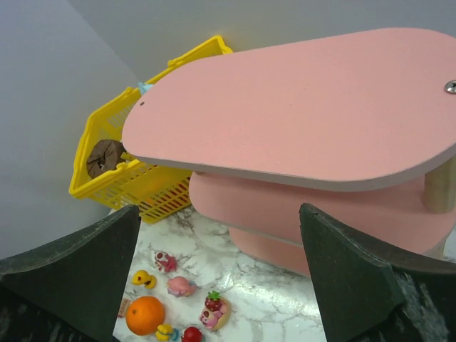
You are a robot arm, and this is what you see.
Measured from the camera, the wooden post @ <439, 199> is 0.287 meters away.
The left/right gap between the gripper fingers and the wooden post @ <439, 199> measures 0.224 meters to the right.
